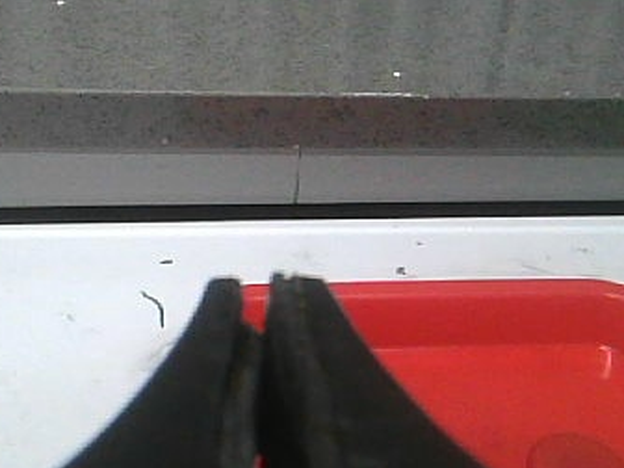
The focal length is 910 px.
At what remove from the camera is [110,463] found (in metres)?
0.077

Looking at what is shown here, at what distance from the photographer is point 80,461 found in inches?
3.06

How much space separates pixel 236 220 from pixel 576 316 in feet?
0.752

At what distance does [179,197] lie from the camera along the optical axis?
2.011 ft

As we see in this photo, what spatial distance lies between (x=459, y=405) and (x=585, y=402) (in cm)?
6.8

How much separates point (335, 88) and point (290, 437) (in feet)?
1.666

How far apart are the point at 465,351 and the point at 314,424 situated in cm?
45.2

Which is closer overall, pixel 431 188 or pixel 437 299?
pixel 437 299

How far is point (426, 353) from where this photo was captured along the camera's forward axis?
1.719 ft

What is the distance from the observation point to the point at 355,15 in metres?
0.709

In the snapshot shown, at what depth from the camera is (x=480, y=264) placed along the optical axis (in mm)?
606

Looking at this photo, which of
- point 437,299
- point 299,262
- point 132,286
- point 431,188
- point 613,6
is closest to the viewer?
point 437,299

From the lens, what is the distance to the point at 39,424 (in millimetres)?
455

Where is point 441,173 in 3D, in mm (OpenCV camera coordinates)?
(89, -42, 629)

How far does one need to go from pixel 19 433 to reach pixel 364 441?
40.2 cm

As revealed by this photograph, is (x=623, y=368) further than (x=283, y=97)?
No

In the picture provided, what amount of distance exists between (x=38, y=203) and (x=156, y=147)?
9.1 cm

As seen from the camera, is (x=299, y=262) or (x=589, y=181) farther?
(x=589, y=181)

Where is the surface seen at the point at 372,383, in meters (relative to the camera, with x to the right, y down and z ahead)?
(0.006, 0.015, 0.094)

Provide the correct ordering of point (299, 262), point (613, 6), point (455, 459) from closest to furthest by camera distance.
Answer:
point (455, 459) → point (299, 262) → point (613, 6)

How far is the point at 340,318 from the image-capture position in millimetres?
109

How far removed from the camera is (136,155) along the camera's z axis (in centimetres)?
58.8

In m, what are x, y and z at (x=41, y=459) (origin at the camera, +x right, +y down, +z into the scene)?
(-0.126, 0.105, 0.436)
